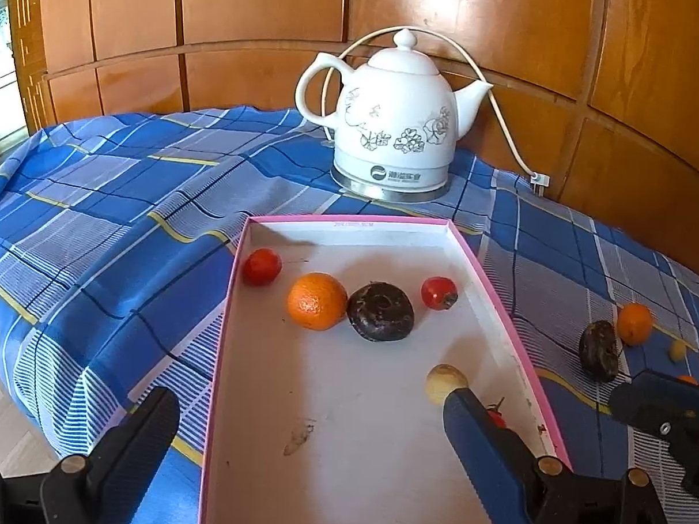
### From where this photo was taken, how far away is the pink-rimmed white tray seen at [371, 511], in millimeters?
The pink-rimmed white tray seen at [371, 511] sits about 154 millimeters away.

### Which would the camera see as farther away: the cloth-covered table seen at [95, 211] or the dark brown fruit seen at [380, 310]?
It would be the cloth-covered table.

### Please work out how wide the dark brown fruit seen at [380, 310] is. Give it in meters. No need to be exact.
0.05 meters, roughly.

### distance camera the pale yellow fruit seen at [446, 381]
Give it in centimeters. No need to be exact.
19 centimeters, roughly.

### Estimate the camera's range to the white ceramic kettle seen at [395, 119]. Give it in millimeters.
332 millimeters.

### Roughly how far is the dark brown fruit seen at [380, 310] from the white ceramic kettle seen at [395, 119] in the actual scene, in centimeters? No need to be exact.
~22 centimeters

